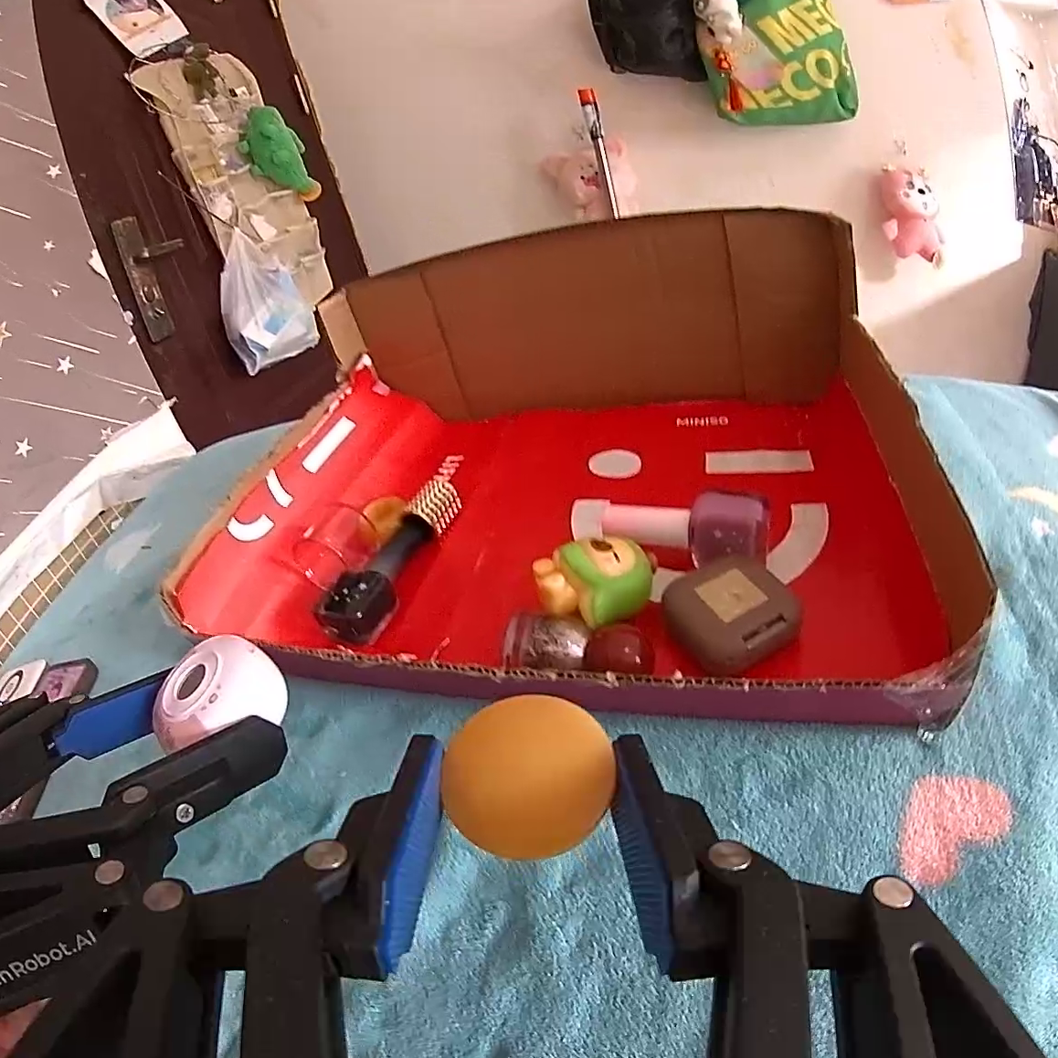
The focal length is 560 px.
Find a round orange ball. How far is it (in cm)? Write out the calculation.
Position in the image: (530, 767)
Edge pixels: (528, 695), (528, 859)
Span in pixels = 859 - 695 = 164 px
Real span ≈ 3.5 cm
Depth = focal length · real span / span in pixels = 560 · 3.5 / 164 = 12.0 cm
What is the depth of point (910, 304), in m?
0.992
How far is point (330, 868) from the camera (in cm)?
7.2
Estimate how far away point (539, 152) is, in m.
0.998
